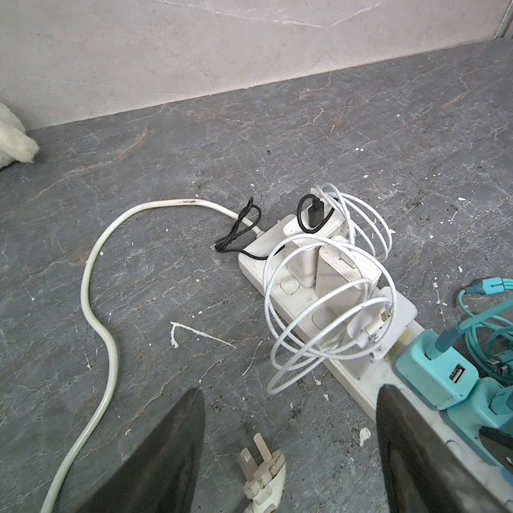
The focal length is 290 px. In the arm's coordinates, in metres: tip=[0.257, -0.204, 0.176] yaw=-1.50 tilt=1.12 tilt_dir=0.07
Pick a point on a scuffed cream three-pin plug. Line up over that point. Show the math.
Scuffed cream three-pin plug: pixel (265, 470)
Where the gripper would land: (288, 449)
Gap right in the image ≈ -0.016 m
Gap up in the image ≈ -0.012 m
Image right, in the arm's axes = (cos(yaw), sin(yaw)) = (cos(-1.50), sin(-1.50)) = (0.071, -0.997)
Image up, in the arm's axes = (-sin(yaw), cos(yaw)) = (0.997, 0.071)
Move = gap right × image right + gap up × image up = -0.016 × (0.071, -0.997) + (-0.012) × (0.997, 0.071) = (-0.013, 0.015) m
New position = tip + move = (0.257, -0.204) + (-0.013, 0.015) = (0.244, -0.189) m
Length of the move = √((-0.013)² + 0.015²) = 0.01985 m
Lined up before the move (within 0.02 m)? 0.01985 < 0.02, so yes
